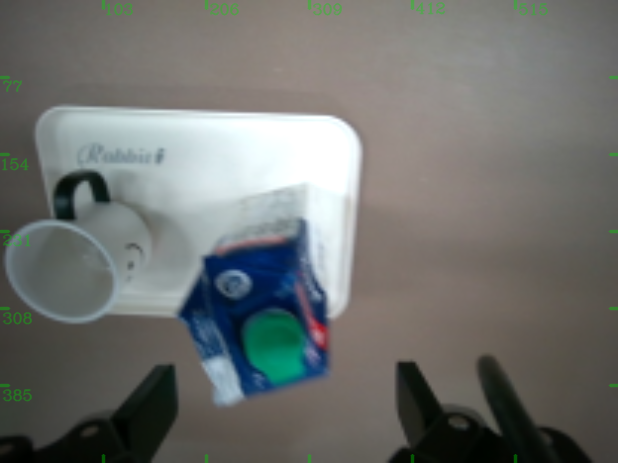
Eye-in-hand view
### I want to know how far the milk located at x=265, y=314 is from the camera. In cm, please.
Looks like 20.2 centimeters.

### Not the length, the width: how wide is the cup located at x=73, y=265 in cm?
Just about 8.1 centimeters.

